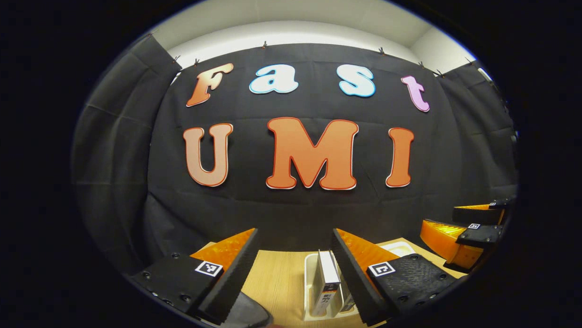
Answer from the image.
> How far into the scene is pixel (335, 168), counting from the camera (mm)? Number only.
578
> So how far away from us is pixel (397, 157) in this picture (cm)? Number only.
55.2
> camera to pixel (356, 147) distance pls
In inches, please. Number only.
22.9
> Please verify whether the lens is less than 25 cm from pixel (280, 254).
No
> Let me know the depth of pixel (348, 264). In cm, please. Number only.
7.9
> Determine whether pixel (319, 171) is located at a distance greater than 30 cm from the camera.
Yes
